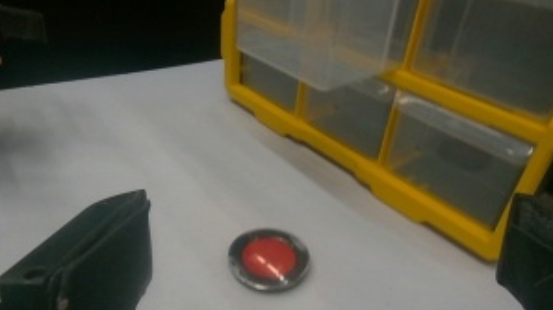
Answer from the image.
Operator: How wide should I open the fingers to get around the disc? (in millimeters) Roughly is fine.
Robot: about 58 millimetres
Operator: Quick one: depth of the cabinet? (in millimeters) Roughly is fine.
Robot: about 306 millimetres
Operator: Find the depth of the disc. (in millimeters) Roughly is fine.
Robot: about 300 millimetres
